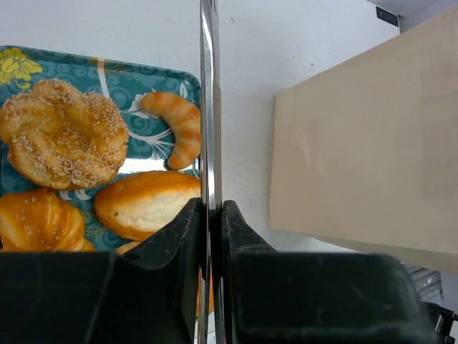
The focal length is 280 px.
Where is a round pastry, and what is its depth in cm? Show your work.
Location: (66, 135)
Opposite edges: (64, 81), (64, 189)
Apparent span = 189 − 81 = 108 px
True span ≈ 11.2 cm
Distance from the camera = focal length × true span / apparent span = 280 × 11.2 / 108 = 29.0 cm
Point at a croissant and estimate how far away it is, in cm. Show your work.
Location: (180, 114)
Opposite edges: (162, 92), (193, 159)
Apparent span = √((193 − 162)² + (159 − 92)²) = 74 px
True span ≈ 10.4 cm
Distance from the camera = focal length × true span / apparent span = 280 × 10.4 / 74 = 39.4 cm
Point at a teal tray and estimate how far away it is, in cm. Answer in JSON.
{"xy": [123, 82], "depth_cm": 39.8}
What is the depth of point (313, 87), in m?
0.45
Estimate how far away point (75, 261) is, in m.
0.04
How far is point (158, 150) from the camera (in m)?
0.42
